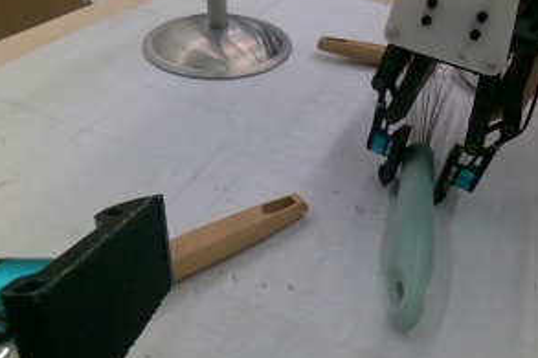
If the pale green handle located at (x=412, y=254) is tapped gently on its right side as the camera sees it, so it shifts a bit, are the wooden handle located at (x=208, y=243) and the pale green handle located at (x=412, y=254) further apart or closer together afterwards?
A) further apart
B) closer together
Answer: B
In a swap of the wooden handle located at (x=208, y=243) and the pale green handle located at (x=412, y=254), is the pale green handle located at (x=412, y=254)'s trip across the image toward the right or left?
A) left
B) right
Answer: A
